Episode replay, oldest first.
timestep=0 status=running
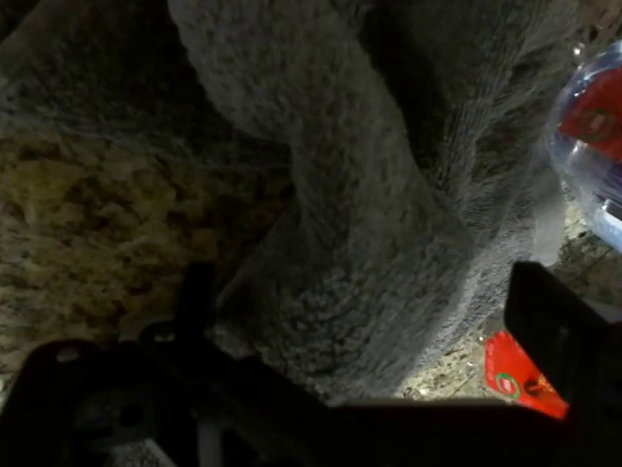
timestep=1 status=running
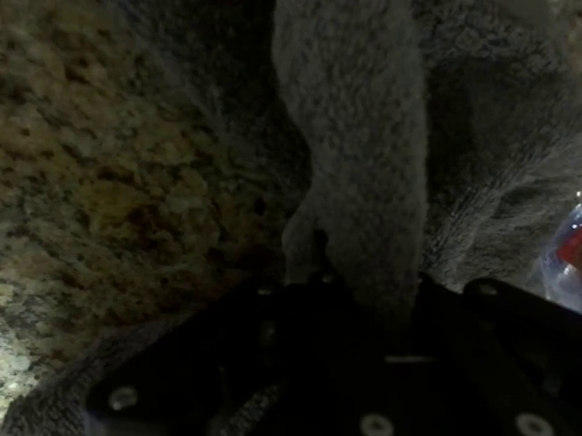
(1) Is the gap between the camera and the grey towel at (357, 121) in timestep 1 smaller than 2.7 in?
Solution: nope
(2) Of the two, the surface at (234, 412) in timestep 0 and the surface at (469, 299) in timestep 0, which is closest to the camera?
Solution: surface at (234, 412) in timestep 0
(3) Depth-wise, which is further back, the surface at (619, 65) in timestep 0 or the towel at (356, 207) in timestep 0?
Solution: surface at (619, 65) in timestep 0
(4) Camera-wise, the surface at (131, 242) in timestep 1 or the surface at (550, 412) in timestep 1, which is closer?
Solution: surface at (550, 412) in timestep 1
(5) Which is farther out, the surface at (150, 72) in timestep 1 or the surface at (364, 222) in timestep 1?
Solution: surface at (150, 72) in timestep 1
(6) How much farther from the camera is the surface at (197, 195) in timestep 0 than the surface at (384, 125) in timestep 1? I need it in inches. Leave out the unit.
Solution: 4.5
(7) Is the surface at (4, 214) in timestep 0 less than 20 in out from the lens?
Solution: yep
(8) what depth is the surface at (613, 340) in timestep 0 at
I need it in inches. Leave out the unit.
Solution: 4.8
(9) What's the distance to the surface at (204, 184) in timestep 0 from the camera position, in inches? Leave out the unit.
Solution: 8.8
